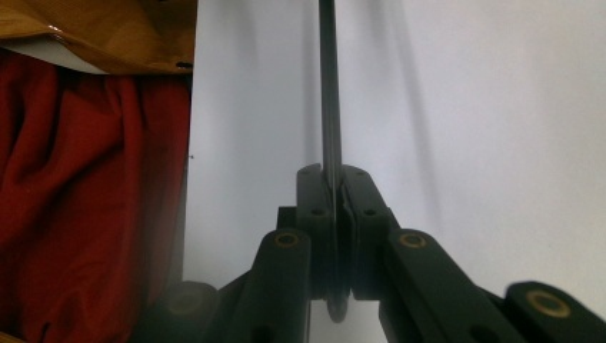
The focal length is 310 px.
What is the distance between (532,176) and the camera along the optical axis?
14.2 centimetres

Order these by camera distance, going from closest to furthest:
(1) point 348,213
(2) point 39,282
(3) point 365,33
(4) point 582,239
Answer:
(1) point 348,213 → (4) point 582,239 → (3) point 365,33 → (2) point 39,282

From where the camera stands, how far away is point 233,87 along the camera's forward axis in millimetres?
179

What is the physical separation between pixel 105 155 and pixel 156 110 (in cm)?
5.3

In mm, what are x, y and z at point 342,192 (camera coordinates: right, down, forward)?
(12, 6, 92)

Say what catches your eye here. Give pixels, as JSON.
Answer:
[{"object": "handle", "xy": [329, 100]}]

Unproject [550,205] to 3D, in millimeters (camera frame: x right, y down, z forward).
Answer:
(112, 16, 139)

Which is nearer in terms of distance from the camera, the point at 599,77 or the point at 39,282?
the point at 599,77

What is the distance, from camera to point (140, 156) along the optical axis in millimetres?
231

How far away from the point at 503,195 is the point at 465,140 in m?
0.031

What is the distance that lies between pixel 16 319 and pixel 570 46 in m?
0.367

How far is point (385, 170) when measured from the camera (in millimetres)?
156

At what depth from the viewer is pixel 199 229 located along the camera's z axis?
0.170 meters

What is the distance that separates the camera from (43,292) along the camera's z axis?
0.215m

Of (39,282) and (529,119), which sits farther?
(39,282)

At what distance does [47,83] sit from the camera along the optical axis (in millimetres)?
227

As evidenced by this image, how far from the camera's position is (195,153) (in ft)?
0.580

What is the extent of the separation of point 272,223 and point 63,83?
8.27 inches
